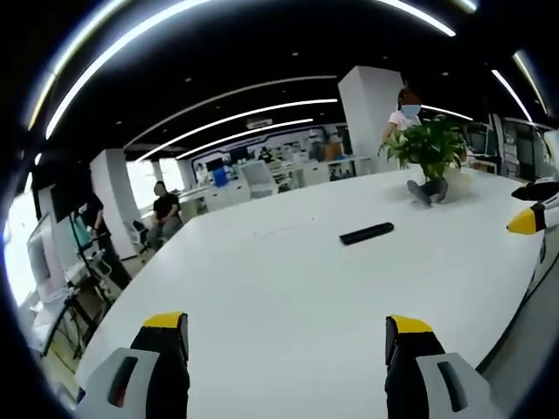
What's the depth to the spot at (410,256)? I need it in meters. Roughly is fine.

Close to 0.31 meters.

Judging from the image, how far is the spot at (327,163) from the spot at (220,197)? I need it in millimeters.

Around 1711 millimeters, point to point.

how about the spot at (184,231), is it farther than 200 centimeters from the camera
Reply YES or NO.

NO

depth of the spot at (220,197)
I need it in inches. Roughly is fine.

It's 104 inches away.

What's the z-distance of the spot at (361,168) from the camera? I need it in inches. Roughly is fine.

Roughly 129 inches from the viewpoint.

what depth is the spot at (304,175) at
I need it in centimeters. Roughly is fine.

The camera is 276 centimeters from the spot at (304,175).

